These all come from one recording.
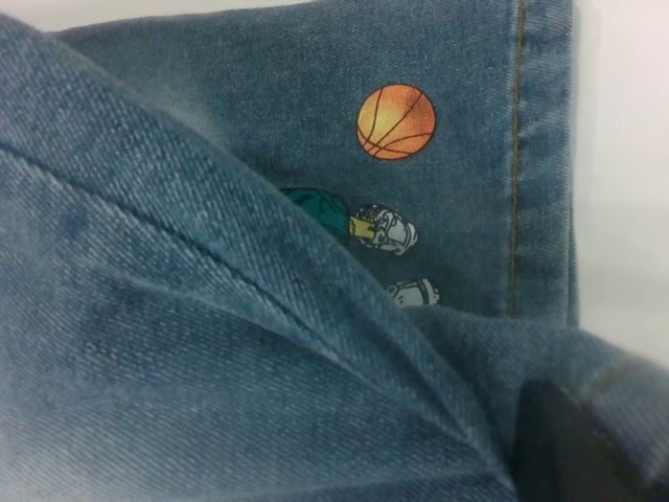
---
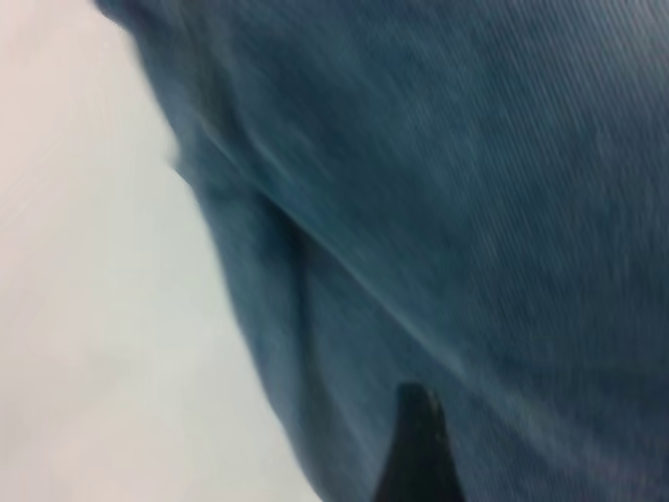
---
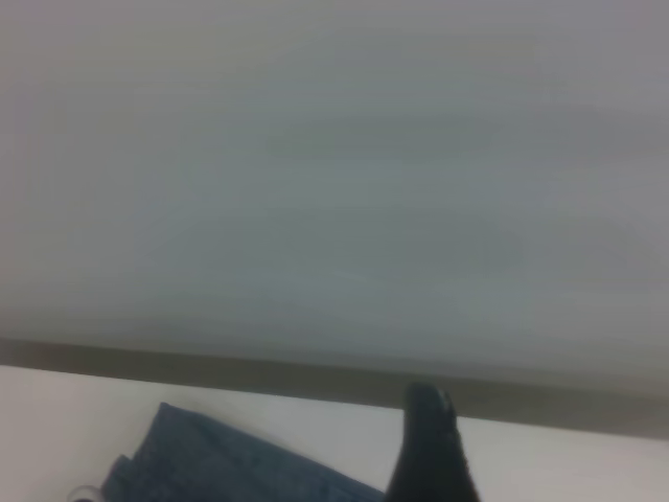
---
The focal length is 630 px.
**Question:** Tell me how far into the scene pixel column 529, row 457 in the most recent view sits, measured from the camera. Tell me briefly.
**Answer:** Looks like 565mm.

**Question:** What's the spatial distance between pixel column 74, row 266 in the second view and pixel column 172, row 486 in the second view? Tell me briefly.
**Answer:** Around 117mm.

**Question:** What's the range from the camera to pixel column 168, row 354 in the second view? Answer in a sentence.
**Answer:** The depth is 289mm.

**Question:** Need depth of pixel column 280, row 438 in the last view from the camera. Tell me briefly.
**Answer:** 611mm, roughly.

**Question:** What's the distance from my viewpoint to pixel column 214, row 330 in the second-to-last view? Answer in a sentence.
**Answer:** The camera is 276mm from pixel column 214, row 330 in the second-to-last view.

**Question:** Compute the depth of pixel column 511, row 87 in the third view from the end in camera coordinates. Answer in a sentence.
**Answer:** Its depth is about 245mm.

